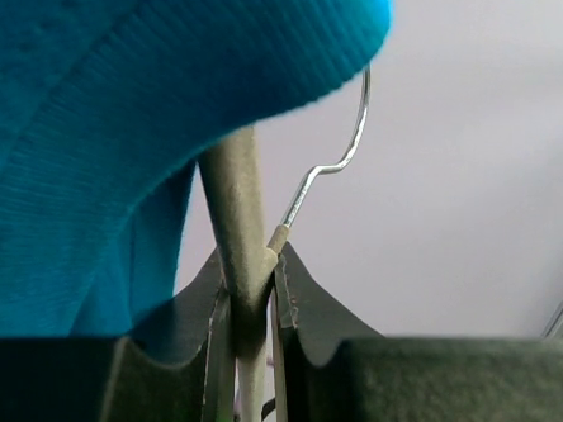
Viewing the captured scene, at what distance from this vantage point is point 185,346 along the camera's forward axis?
73mm

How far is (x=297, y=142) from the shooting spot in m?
0.68

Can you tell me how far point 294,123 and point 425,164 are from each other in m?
0.20

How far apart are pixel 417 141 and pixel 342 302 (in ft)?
0.87

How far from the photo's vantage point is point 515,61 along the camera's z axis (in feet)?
2.26

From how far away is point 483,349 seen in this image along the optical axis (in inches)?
1.36

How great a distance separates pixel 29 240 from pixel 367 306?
726 mm

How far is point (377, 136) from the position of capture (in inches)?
27.60

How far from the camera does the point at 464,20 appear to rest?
0.67 meters

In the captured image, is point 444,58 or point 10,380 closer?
point 10,380

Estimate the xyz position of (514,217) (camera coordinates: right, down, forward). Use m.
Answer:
(0.351, 0.009, 0.757)

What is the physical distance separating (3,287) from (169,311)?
0.03 metres

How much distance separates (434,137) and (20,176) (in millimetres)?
691

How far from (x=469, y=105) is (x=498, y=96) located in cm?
4.4

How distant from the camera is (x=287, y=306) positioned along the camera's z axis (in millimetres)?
95

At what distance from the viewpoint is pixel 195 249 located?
75.3cm

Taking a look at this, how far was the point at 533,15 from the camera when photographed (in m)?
0.68

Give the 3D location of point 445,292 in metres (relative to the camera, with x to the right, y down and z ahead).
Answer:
(0.254, 0.125, 0.780)

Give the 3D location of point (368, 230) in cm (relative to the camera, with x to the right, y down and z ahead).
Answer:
(12.8, 2.8, 73.9)

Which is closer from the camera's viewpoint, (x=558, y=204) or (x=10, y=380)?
(x=10, y=380)

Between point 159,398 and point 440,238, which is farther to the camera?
point 440,238
